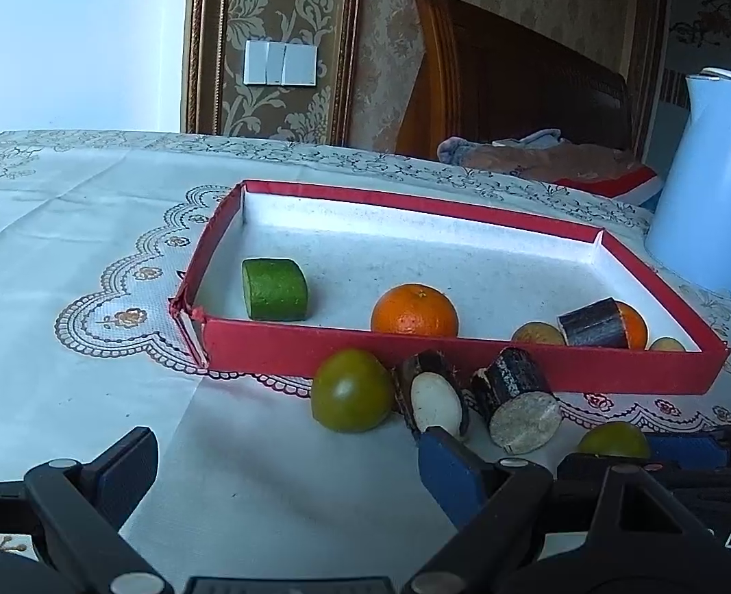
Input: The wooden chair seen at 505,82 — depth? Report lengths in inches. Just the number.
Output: 57.2
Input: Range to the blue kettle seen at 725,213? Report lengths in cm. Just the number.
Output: 44.1
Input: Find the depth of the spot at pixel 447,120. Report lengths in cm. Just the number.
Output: 126.0
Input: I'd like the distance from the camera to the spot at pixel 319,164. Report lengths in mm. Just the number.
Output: 591
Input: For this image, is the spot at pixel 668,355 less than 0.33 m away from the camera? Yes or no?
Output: Yes
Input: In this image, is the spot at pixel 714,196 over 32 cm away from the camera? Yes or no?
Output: Yes
